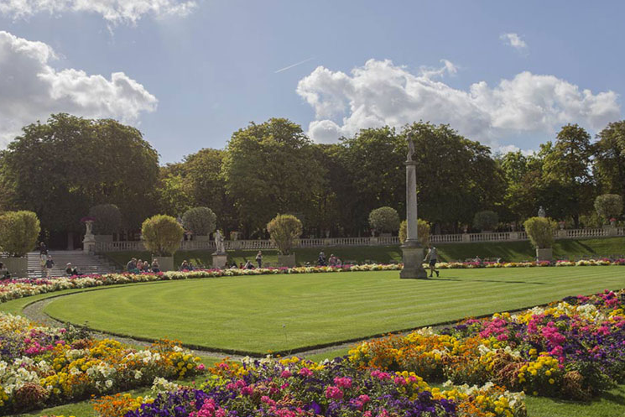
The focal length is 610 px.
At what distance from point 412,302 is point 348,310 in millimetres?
2762

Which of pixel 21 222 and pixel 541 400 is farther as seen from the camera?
pixel 21 222

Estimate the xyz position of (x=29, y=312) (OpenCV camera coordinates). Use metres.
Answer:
(-9.26, 3.41, 19.45)

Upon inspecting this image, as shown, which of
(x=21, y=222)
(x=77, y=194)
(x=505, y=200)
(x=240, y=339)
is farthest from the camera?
(x=505, y=200)

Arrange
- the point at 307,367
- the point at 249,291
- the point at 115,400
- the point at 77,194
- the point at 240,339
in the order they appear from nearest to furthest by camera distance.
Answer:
the point at 115,400 < the point at 307,367 < the point at 240,339 < the point at 249,291 < the point at 77,194

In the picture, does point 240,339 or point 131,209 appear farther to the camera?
point 131,209

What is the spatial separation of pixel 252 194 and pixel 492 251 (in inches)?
873

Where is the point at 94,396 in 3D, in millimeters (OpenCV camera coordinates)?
(-3257, 2806, 8911)

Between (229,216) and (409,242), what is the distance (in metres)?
32.6

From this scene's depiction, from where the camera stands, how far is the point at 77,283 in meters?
29.9

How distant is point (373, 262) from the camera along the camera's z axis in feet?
169

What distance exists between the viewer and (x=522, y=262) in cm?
4493

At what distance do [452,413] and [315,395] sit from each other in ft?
5.55

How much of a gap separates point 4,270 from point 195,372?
28665 mm

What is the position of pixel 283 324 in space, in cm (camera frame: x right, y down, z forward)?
(-72, 287, 1510)

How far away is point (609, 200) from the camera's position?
2271 inches

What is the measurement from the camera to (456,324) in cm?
1360

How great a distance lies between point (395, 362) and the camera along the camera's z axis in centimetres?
1003

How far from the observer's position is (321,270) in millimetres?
41785

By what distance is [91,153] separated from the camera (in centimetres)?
5535

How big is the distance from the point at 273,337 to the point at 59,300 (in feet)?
42.9

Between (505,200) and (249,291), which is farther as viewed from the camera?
(505,200)

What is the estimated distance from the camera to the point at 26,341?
1111 centimetres
